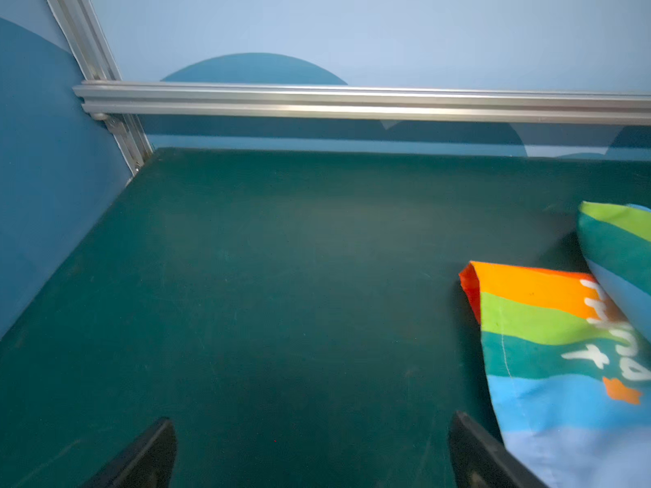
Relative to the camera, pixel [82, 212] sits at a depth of 14 inches.
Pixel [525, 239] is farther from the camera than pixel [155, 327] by 4 inches.
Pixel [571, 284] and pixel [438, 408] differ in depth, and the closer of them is pixel [438, 408].
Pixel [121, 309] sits 9 inches from the camera.
